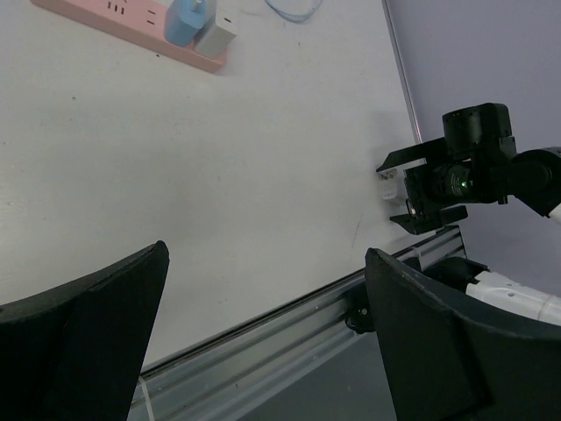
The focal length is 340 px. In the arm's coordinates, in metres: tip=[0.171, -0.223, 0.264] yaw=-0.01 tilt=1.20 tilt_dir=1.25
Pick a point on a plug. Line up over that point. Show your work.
Plug: pixel (184, 20)
Where the gripper would land: (120, 268)
Offset right in the picture ≈ 0.016 m
Offset up in the picture ≈ 0.250 m
Picture right, in the arm's axes = (cos(yaw), sin(yaw)) = (cos(-0.01), sin(-0.01)) = (1.000, -0.010)
Picture up, in the arm's axes = (-sin(yaw), cos(yaw)) = (0.010, 1.000)
Move = offset right × picture right + offset up × picture up = 0.016 × (1.000, -0.010) + 0.250 × (0.010, 1.000) = (0.018, 0.250) m
Goal = tip + move = (0.171, -0.223) + (0.018, 0.250) = (0.189, 0.027) m
Distance to move = √(0.018² + 0.250²) = 0.251 m
Lined up before moving (within 0.02 m)? 0.251 ≥ 0.02, so no
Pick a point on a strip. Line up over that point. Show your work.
Strip: pixel (114, 17)
Where the gripper would land: (120, 268)
Offset right in the picture ≈ -0.041 m
Offset up in the picture ≈ 0.252 m
Picture right, in the arm's axes = (cos(yaw), sin(yaw)) = (cos(-0.01), sin(-0.01)) = (1.000, -0.010)
Picture up, in the arm's axes = (-sin(yaw), cos(yaw)) = (0.010, 1.000)
Move = offset right × picture right + offset up × picture up = -0.041 × (1.000, -0.010) + 0.252 × (0.010, 1.000) = (-0.038, 0.252) m
Goal = tip + move = (0.171, -0.223) + (-0.038, 0.252) = (0.133, 0.029) m
Distance to move = √((-0.038)² + 0.252²) = 0.255 m
Lined up before moving (within 0.02 m)? 0.255 ≥ 0.02, so no
